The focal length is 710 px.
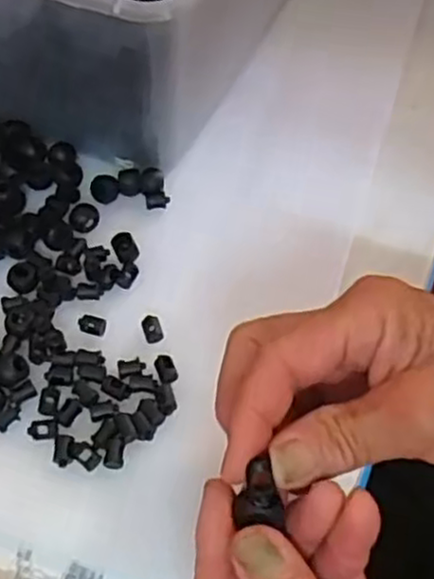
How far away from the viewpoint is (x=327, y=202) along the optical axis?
0.45 m

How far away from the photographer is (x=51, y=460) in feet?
1.11

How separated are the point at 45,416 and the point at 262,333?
5.14 inches

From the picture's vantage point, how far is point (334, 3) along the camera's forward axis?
561 millimetres

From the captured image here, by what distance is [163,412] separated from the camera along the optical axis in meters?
0.35

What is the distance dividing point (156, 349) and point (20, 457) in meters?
0.09

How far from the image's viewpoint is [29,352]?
1.207 feet

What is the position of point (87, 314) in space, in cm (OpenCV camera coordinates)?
(-7.1, 1.3, 38.2)

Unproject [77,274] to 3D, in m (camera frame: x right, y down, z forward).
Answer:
(-0.079, -0.009, 0.396)

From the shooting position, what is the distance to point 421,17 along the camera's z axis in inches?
22.62

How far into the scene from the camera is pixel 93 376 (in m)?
0.36

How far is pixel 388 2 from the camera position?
57.3 centimetres

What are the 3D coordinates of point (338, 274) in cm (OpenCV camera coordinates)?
(6.8, -0.9, 41.4)

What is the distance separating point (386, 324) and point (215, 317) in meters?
0.14

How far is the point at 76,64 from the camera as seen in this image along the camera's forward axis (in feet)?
1.21
